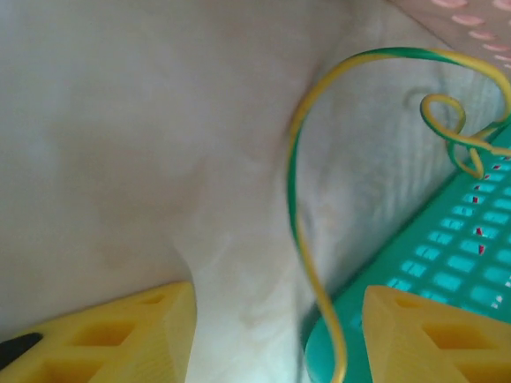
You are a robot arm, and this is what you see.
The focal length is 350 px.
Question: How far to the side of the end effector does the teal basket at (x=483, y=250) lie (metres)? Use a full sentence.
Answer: The lateral shift required before the jaws line up with the teal basket is 0.082 metres right.

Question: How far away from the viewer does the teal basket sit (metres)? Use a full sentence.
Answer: The depth at the teal basket is 0.138 metres.

